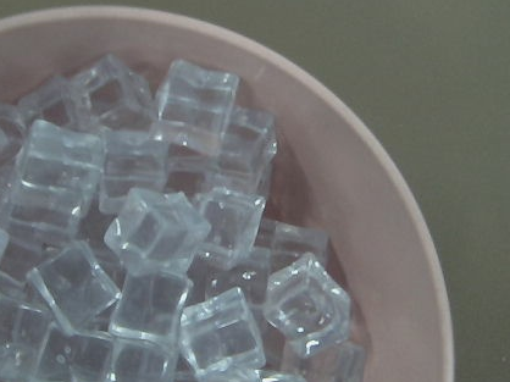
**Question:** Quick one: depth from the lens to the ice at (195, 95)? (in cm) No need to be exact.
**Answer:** About 19 centimetres.

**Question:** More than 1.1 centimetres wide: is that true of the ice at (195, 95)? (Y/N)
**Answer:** Y.

